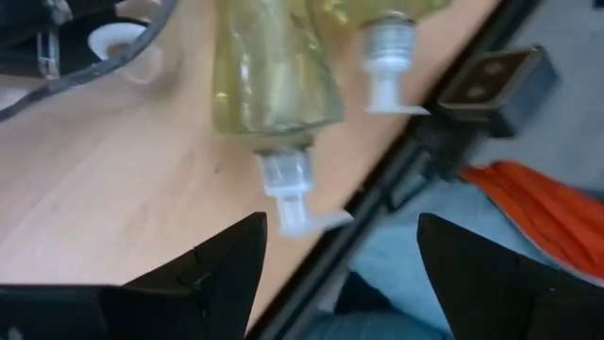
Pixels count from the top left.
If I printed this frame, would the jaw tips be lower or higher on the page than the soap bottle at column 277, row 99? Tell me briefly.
In the frame, the jaw tips appear lower than the soap bottle at column 277, row 99.

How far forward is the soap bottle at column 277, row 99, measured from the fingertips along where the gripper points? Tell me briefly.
37 millimeters forward.

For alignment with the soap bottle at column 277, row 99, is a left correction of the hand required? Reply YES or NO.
YES.

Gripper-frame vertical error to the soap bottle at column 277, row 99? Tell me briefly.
About 40 millimeters up.

